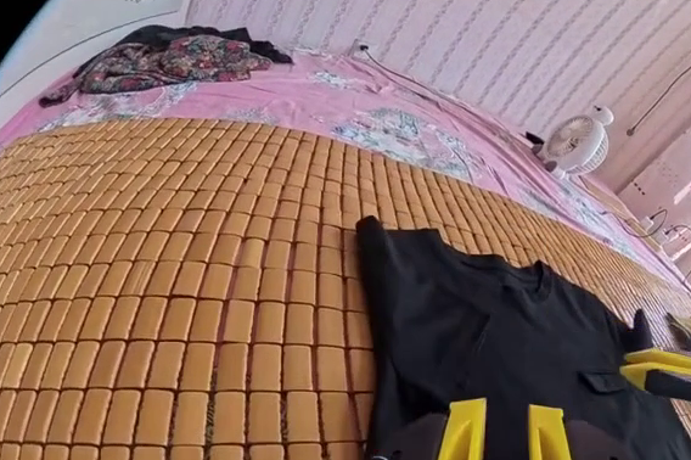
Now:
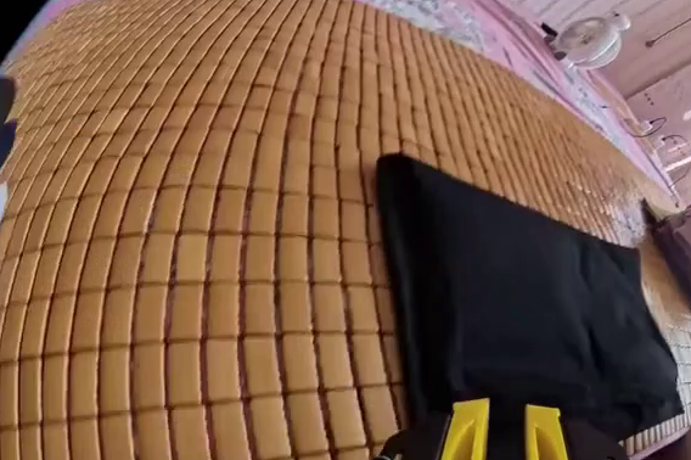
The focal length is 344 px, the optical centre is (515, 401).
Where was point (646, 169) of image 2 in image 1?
[658, 271]
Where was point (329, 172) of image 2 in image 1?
[271, 450]
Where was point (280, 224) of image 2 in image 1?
out of view
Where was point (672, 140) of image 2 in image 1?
[674, 230]
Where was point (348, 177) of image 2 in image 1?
[300, 451]
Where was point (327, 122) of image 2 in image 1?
[266, 349]
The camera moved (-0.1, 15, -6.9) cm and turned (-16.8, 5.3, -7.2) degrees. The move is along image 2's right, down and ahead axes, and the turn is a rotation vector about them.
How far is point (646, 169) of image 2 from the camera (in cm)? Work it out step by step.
Match in image 1: (658, 271)
Lens distortion: too large to triangulate
Depth ≈ 99.3 cm
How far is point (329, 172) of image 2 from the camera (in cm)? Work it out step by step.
Match in image 1: (271, 450)
Lens distortion: too large to triangulate
Depth ≈ 22.0 cm
